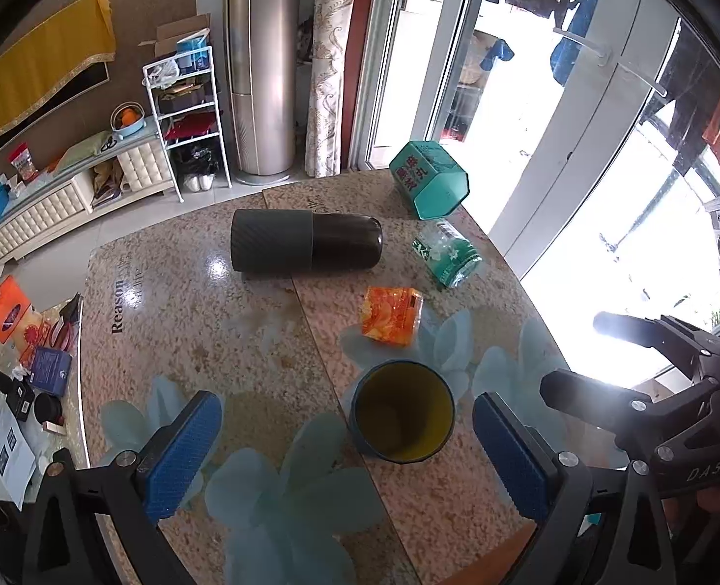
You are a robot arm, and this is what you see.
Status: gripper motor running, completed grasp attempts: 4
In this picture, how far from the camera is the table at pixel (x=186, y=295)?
343 millimeters.
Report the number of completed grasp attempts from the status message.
4 attempts
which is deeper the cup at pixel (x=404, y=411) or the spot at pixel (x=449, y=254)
The spot at pixel (x=449, y=254).
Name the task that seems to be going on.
Picking up or sorting tabletop items
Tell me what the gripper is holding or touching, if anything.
The gripper's fingers are open and don't appear to be holding anything.
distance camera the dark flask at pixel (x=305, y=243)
328 millimeters.
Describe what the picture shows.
A gripper with blue-padded fingers reaches over a speckled, flower-patterned table holding a round container, an orange packet, a dark cylinder and two green items, in a room with glass doors.
